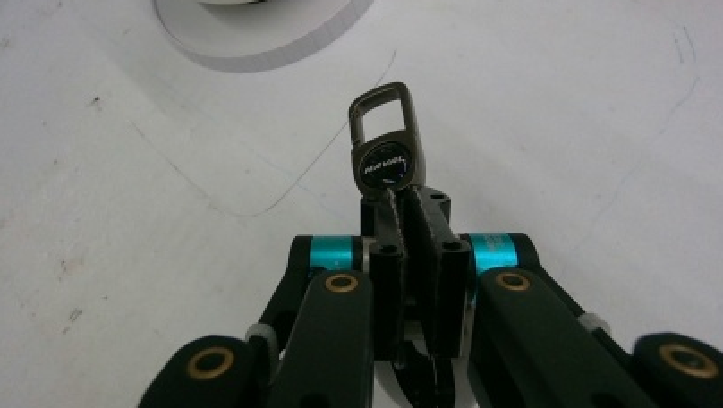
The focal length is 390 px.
Operator: Give the range difference of point (167,24) relative to point (641,204).
1) 3 inches
2) 2 inches
Robot: 1) 3 inches
Operator: which one closer to camera, point (387,274) or point (714,317)?
1) point (714,317)
2) point (387,274)
Robot: 2) point (387,274)
Operator: What depth would a depth sensor at the camera report for point (514,138)?
1) 7 inches
2) 13 inches
Robot: 1) 7 inches
Operator: How far does point (514,138) sit from point (167,24)?
1) 19 inches
2) 4 inches
3) 9 inches
4) 40 inches
Robot: 3) 9 inches
Operator: Checking: how far is point (673,312) from my camera right now?
1) 1 inch
2) 6 inches
3) 3 inches
4) 2 inches
Robot: 2) 6 inches
Operator: What's the z-distance of point (124,312) from the camera?
1) 19 inches
2) 8 inches
3) 28 inches
4) 12 inches
Robot: 2) 8 inches
